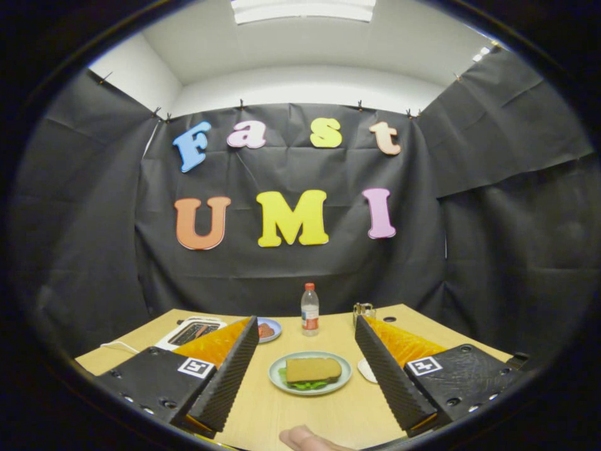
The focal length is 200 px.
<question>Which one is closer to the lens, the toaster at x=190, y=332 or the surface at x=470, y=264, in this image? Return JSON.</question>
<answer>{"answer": "toaster at x=190, y=332"}</answer>
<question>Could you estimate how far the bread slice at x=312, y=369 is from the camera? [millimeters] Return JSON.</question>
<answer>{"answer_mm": 340}</answer>
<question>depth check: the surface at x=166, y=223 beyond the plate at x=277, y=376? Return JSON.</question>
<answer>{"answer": true}</answer>
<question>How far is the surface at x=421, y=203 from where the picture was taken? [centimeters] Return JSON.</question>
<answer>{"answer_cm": 100.3}</answer>
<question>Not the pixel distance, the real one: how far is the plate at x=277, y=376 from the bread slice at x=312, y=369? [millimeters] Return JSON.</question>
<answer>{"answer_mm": 95}</answer>
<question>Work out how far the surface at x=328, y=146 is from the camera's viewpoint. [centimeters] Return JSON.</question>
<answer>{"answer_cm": 105.8}</answer>
